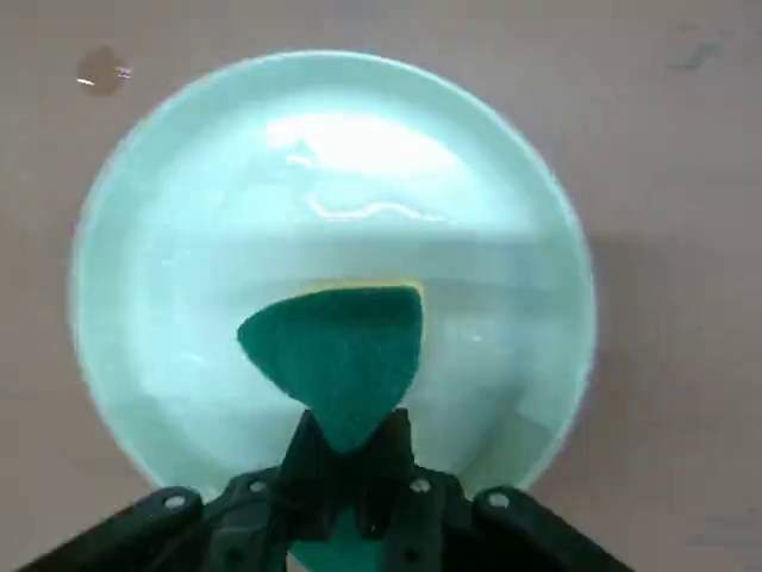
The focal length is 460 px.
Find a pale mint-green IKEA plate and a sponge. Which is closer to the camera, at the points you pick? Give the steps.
Pale mint-green IKEA plate: at (179, 227), depth ≈ 17.0 cm
Sponge: at (339, 354), depth ≈ 13.4 cm
Depths: 13.4 < 17.0
Answer: sponge
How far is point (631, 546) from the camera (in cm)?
18.5
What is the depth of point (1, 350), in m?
0.193
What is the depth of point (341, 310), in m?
0.137
